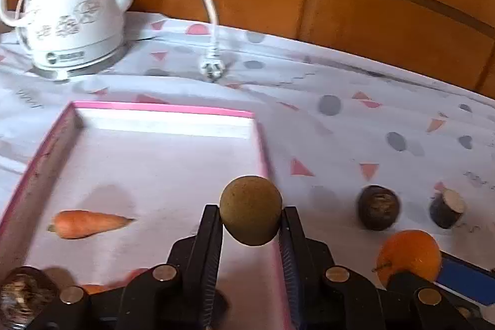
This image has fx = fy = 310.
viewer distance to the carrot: 7.2 inches
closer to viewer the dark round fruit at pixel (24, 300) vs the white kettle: the dark round fruit
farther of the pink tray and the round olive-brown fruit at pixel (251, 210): the pink tray
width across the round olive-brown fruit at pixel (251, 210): 0.9 inches
